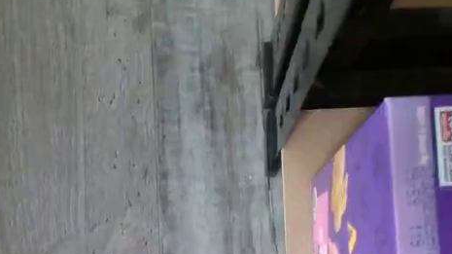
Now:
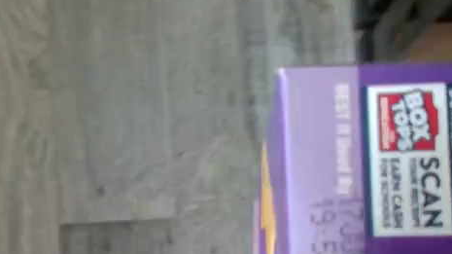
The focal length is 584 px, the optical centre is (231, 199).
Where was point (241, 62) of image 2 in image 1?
[156, 139]
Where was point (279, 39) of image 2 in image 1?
[193, 117]
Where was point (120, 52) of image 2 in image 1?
[39, 128]
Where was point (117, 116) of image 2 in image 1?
[32, 189]
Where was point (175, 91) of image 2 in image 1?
[91, 166]
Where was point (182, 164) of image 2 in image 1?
[94, 237]
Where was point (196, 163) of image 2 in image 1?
[109, 235]
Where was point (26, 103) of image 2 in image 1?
out of view
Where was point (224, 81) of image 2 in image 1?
[138, 156]
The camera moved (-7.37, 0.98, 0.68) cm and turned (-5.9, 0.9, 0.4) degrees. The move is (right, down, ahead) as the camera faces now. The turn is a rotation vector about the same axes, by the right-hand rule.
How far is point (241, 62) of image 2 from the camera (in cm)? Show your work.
Match in image 1: (156, 139)
Lens distortion: small
With the camera's turn undone = (156, 139) rotated by (5.9, -0.9, -0.4) degrees = (145, 78)
Parallax in x = 145 − 241 = -96 px
Pixels from centre = 145 − 231 = -86 px
Depth = (focal length × move right − pixels from centre × move ahead) ÷ parallax = (584 × (-7.37) − (-86) × 0.68) ÷ (-96) = (-4304.08 − (-58.48)) ÷ (-96) = -4245.6 ÷ (-96) = 44.2 cm
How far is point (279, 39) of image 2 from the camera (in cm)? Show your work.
Match in image 1: (193, 117)
Lens distortion: small
With the camera's turn undone = (193, 117) rotated by (5.9, -0.9, -0.4) degrees = (182, 55)
Parallax in x = 182 − 279 = -97 px
Pixels from centre = 182 − 231 = -49 px
Depth = (focal length × move right − pixels from centre × move ahead) ÷ parallax = (584 × (-7.37) − (-49) × 0.68) ÷ (-97) = (-4304.08 − (-33.32)) ÷ (-97) = -4270.76 ÷ (-97) = 44.0 cm
